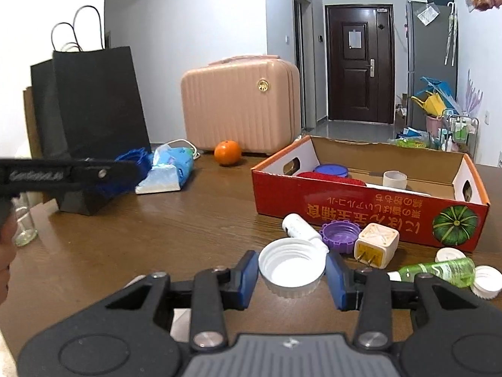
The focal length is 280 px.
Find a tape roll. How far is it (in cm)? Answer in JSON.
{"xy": [395, 179], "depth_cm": 46.2}
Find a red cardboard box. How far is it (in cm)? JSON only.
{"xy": [367, 209], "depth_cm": 34.1}
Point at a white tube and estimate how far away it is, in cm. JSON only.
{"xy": [301, 226], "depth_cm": 33.5}
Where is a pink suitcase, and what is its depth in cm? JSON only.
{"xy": [241, 104], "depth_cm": 63.9}
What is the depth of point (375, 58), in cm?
414.7
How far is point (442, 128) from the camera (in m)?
2.086
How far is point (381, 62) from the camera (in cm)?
413.3
